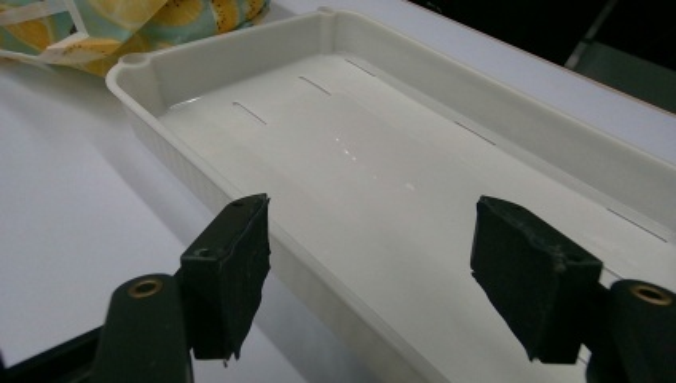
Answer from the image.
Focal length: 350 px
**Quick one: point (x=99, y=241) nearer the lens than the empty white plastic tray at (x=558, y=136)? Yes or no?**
yes

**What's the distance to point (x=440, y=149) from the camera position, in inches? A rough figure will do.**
10 in

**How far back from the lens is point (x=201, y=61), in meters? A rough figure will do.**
0.23 m

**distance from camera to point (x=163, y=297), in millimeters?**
61 mm

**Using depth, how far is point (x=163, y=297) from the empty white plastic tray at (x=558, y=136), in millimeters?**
256 mm

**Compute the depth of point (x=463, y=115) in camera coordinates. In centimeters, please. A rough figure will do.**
27 cm

